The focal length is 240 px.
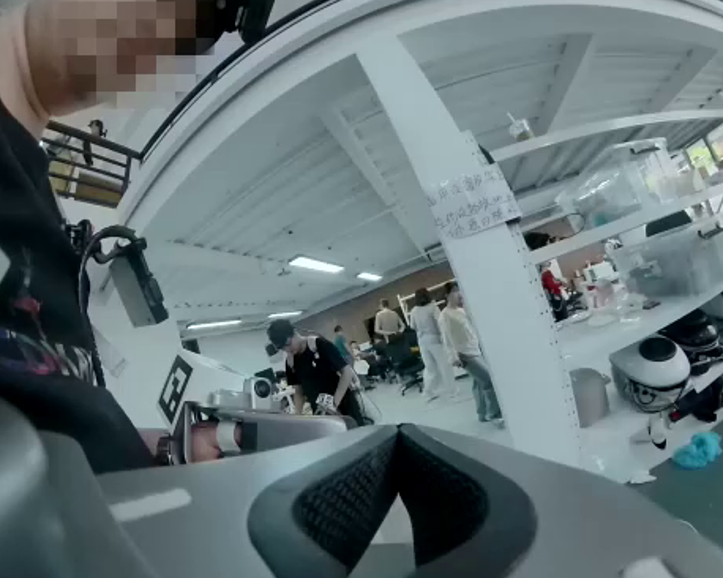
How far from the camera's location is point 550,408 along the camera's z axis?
1.937 feet

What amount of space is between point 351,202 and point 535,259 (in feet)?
8.180

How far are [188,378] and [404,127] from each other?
3.312 feet

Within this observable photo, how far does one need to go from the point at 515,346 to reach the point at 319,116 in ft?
5.959

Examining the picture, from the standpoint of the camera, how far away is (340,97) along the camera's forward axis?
150.1cm

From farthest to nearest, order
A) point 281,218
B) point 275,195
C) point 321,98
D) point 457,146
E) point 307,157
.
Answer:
point 281,218 > point 275,195 > point 307,157 > point 321,98 > point 457,146

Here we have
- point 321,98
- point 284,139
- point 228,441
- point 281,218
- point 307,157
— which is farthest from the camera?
point 281,218

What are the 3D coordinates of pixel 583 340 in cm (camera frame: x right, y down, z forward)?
(92.1, 19.9, 72.4)

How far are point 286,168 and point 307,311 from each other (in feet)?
10.447

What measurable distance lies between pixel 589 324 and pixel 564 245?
51.9cm

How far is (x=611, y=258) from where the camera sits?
942 mm

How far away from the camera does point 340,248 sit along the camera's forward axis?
3.980 m

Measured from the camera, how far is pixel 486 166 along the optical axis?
28.51 inches

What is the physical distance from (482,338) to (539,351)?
201 mm

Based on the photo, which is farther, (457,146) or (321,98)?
(321,98)

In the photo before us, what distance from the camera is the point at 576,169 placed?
1077mm

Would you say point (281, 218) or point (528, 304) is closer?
point (528, 304)

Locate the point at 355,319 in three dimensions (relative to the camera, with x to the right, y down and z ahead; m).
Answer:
(-0.109, 0.568, 4.423)

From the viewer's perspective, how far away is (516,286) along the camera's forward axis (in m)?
0.670

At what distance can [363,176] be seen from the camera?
2458 mm

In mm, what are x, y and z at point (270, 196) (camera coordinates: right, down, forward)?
(-916, -922, 2326)

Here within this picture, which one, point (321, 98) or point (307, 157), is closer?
point (321, 98)

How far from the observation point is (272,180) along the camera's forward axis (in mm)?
2111
